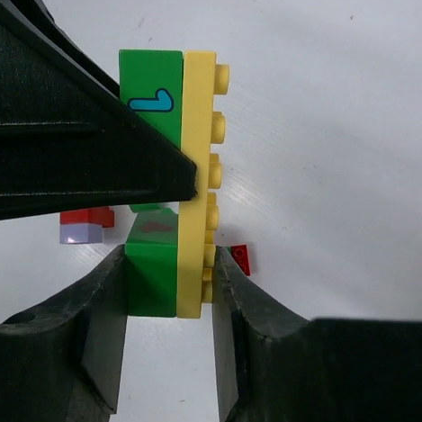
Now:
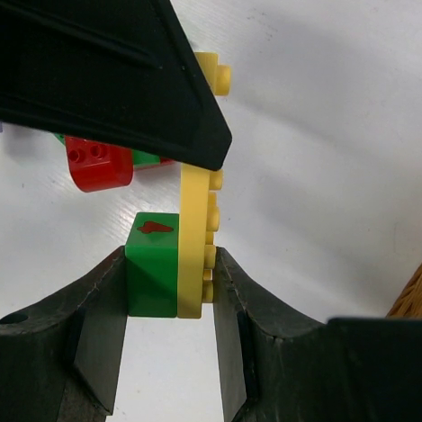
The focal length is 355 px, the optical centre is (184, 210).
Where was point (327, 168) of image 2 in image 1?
[366, 288]
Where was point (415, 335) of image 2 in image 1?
on the gripper
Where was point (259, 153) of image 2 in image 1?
[312, 272]
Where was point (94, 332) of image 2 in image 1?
on the gripper
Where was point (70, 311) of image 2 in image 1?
on the gripper
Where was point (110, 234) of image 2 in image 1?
[183, 330]
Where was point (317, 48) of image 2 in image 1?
[356, 196]
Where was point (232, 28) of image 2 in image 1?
[291, 175]
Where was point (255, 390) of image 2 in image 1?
on the gripper
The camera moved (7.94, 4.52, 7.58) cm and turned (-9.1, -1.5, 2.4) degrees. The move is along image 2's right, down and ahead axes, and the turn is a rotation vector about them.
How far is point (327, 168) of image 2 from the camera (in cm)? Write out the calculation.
In image 1: (366, 288)
Lens distortion: small
Corrected for the turn = (366, 288) rotated by (9.1, 1.5, -2.4) degrees = (376, 223)
Parallax in y = 223 - 168 = 55 px
Pixels from centre = 223 - 210 = 13 px
Depth = (focal length * move down - pixels from centre * move ahead) / parallax = (355 * 4.52 - 13 * 7.58) / 55 = (1604.6 - 98.54) / 55 = 1506.06 / 55 = 27.4 cm
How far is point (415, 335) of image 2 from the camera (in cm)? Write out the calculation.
In image 1: it moves with the camera, so can't triangulate
Depth by eye: about 3.2 cm
